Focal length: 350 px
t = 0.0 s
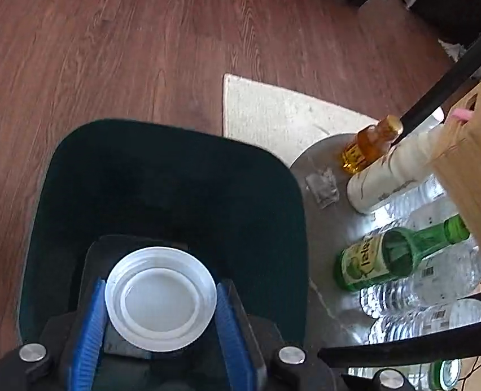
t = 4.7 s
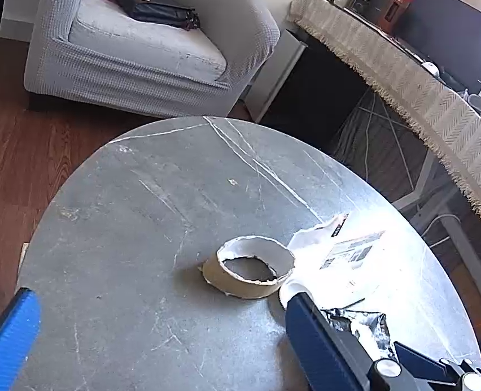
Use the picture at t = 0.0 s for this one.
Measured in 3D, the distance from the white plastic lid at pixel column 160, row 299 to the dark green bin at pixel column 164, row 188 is 27 cm.
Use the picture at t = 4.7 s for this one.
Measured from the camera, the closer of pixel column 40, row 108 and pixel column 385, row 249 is pixel column 385, row 249.
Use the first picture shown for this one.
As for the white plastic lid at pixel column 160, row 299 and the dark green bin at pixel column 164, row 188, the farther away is the dark green bin.
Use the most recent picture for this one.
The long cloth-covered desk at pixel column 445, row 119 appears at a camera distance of 89 cm.
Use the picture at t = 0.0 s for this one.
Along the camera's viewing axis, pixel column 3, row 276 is 42 cm out.
